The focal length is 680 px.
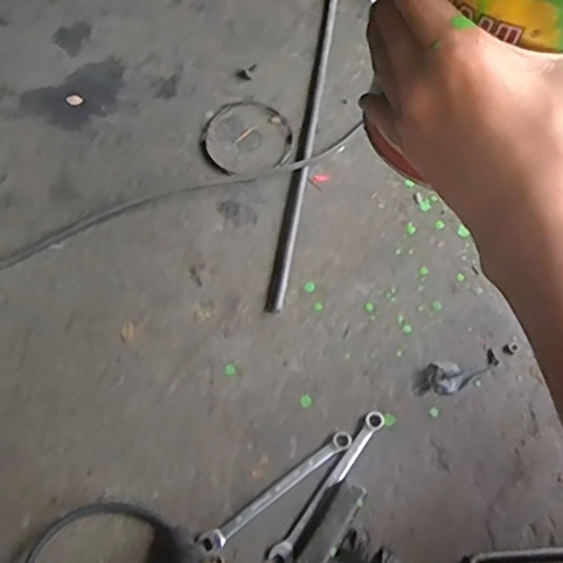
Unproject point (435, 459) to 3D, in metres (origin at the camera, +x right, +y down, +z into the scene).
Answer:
(0.139, 0.161, 0.618)

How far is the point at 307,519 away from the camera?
0.586 metres

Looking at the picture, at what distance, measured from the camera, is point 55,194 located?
0.721 metres

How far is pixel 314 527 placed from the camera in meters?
0.581

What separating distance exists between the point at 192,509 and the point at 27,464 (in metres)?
0.150

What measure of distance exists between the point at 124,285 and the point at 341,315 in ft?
0.718

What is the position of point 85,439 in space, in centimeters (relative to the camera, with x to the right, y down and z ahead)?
(-17.5, 14.2, 61.0)

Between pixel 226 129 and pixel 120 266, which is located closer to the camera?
pixel 120 266

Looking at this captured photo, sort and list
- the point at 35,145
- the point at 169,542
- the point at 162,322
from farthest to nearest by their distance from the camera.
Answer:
the point at 35,145 → the point at 162,322 → the point at 169,542

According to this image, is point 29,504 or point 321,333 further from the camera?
point 321,333

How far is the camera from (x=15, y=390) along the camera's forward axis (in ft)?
2.112

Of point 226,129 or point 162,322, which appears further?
point 226,129

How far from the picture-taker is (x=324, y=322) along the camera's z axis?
26.27 inches

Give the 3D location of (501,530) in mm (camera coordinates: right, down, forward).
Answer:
(191, 216, 593)

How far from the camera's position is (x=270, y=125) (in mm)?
762

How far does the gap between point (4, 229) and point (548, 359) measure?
1.889ft

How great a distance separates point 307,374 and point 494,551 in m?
0.222

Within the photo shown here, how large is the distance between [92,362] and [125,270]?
101 mm

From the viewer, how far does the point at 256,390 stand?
0.637 meters

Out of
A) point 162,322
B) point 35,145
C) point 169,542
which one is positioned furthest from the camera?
point 35,145

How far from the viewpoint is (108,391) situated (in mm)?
629

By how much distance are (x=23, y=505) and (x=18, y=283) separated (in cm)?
21.7

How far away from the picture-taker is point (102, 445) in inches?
23.96
